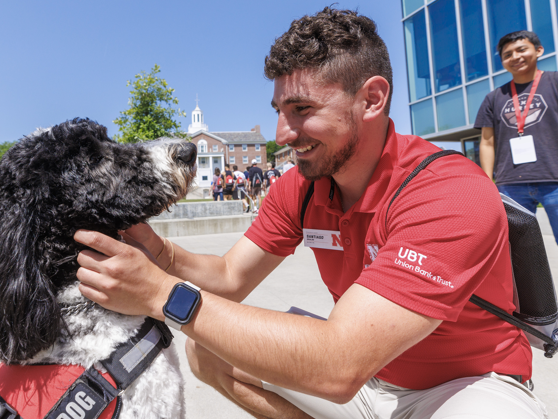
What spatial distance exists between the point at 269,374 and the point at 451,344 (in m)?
0.68

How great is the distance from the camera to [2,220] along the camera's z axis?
1.06 meters

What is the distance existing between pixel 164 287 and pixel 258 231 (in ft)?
3.13

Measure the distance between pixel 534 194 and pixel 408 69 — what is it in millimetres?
13371

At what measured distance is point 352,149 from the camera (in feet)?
5.25

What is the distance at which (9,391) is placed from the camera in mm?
1071

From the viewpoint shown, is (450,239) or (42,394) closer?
(42,394)

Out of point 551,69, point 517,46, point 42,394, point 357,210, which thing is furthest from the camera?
point 551,69

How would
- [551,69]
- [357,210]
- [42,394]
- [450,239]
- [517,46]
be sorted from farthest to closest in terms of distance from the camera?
1. [551,69]
2. [517,46]
3. [357,210]
4. [450,239]
5. [42,394]

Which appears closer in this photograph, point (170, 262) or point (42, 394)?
point (42, 394)

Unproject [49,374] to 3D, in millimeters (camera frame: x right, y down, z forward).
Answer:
(-671, 481, 1084)

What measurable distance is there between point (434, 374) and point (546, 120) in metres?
2.59

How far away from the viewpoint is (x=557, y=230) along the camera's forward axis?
329cm

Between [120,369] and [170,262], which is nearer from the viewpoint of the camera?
[120,369]

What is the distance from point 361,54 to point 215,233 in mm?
9375

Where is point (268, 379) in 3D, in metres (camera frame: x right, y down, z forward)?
(-0.04, 0.50, 1.20)

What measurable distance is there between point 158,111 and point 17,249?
86.2 feet

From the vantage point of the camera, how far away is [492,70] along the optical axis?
12.1 m

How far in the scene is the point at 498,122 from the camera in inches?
139

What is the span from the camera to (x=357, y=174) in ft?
5.59

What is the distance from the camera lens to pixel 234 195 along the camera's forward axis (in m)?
17.4

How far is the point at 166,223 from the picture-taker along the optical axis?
32.0 ft

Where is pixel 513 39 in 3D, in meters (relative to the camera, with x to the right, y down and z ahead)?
(1.78, -1.32, 3.28)
